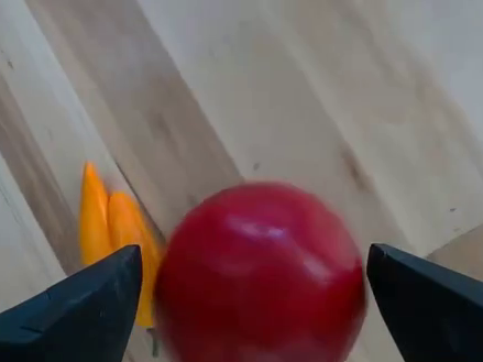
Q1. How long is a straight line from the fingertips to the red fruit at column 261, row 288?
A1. 1.8cm

